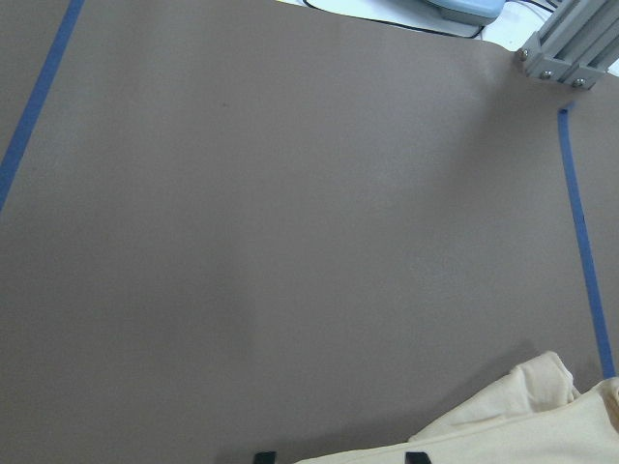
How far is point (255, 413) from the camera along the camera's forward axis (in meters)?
0.24

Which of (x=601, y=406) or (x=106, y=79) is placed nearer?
(x=601, y=406)

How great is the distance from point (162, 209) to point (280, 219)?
0.07m

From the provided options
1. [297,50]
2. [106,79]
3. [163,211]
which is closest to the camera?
[163,211]

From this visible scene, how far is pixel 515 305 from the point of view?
0.30 metres

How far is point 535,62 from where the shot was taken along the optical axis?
1.260ft

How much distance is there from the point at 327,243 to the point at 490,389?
0.443ft

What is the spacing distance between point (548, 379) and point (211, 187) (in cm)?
25.0

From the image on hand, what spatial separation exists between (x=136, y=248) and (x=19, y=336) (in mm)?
75

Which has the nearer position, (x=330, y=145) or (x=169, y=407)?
(x=169, y=407)

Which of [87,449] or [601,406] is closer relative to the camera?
[87,449]

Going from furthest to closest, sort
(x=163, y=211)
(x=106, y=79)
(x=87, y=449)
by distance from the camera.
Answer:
(x=106, y=79)
(x=163, y=211)
(x=87, y=449)

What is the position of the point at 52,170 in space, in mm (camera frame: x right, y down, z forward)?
(-159, -40, 278)

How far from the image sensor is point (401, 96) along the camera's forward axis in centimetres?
36.1

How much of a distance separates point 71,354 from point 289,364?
0.387 feet

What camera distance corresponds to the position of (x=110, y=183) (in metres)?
0.28

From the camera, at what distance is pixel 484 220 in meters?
0.33

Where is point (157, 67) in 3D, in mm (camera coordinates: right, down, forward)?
(-110, -121, 325)

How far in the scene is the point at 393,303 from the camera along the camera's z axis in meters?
0.29

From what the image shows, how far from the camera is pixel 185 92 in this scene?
321mm

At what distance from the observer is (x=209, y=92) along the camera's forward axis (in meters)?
0.33

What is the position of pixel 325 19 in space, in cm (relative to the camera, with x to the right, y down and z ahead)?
(1.3, -18.0, 37.7)
